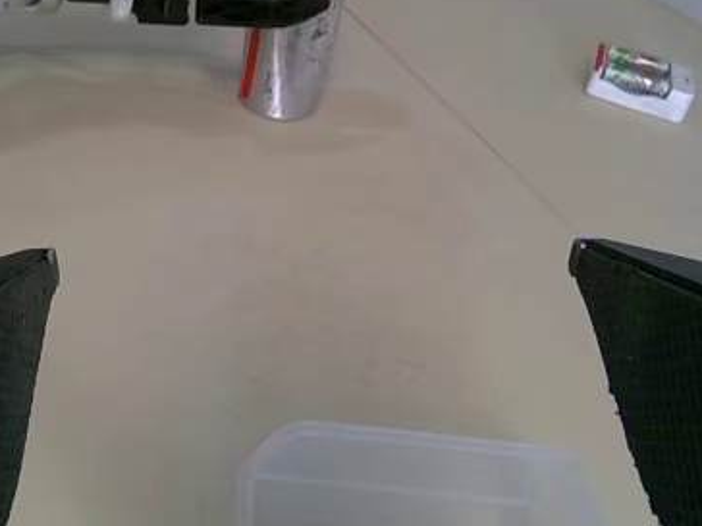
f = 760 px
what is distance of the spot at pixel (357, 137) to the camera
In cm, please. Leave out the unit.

48.1

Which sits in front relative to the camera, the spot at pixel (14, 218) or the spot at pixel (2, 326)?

spot at pixel (2, 326)

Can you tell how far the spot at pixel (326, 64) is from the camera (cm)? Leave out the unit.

46.8

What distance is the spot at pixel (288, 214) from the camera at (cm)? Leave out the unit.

40.5

